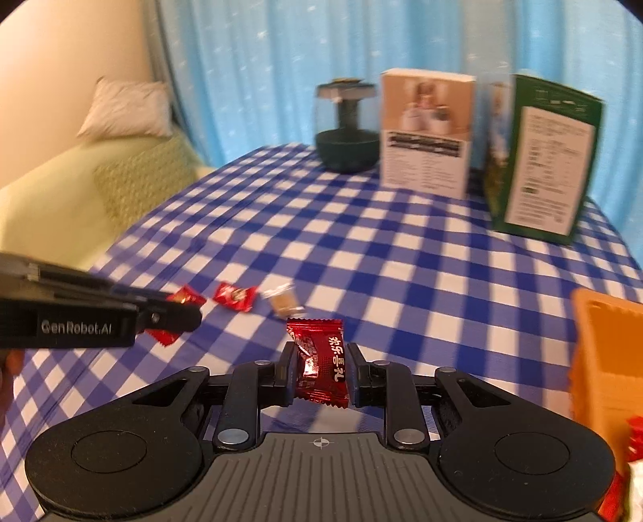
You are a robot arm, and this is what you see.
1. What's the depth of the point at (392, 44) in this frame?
approximately 21.2 inches
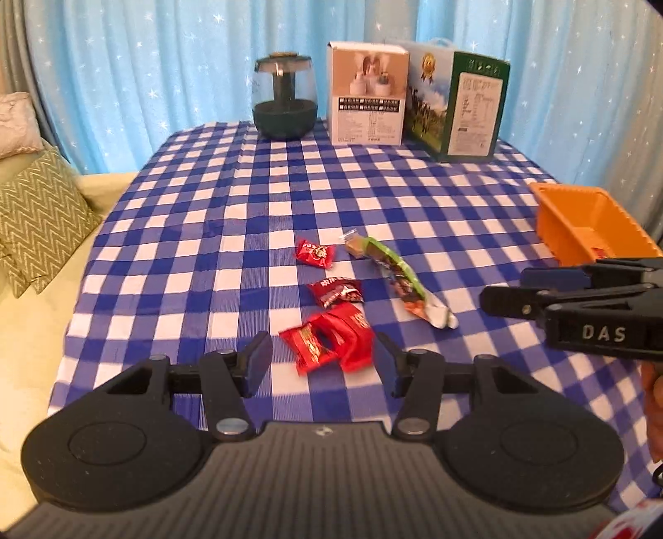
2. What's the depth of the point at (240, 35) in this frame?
approximately 25.0 inches
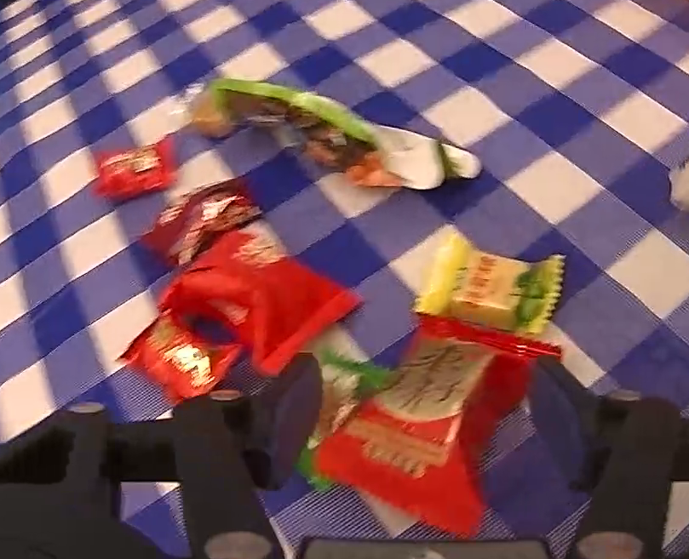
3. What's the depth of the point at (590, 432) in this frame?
approximately 3.7 inches
